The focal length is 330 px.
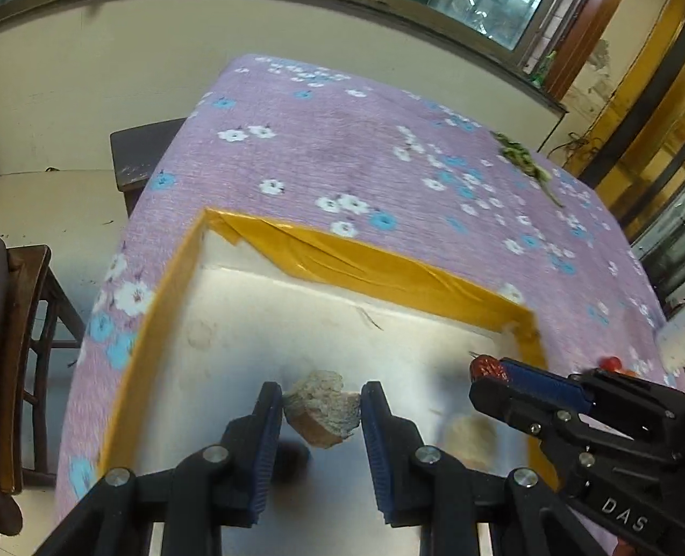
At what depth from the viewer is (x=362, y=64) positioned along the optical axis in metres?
0.98

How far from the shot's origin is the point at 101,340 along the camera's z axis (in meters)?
0.14

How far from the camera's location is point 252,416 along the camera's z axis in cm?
9.1

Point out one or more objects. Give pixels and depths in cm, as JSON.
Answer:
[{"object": "yellow-rimmed tray", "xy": [368, 263], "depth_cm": 18.5}, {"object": "rough grey-brown chunk", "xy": [323, 409], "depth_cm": 10.1}]

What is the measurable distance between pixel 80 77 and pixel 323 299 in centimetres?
135.1

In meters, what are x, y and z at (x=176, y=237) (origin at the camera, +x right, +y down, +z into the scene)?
(-0.105, -0.027, 0.190)

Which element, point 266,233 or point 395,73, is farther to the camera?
point 395,73

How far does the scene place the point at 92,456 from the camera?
104 millimetres

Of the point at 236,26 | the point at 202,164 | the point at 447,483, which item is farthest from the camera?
the point at 236,26

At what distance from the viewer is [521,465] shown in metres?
0.17

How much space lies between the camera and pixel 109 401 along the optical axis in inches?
4.85

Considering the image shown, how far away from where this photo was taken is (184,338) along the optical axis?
0.15 m

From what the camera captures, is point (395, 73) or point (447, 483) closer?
point (447, 483)

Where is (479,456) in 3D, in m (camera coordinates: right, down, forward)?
(0.075, 0.093, 0.147)

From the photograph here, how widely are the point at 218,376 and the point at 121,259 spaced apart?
100 mm

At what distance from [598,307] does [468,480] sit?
411 millimetres

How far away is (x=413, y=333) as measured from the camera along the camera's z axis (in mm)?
207

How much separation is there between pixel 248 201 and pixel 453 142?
35.0 cm
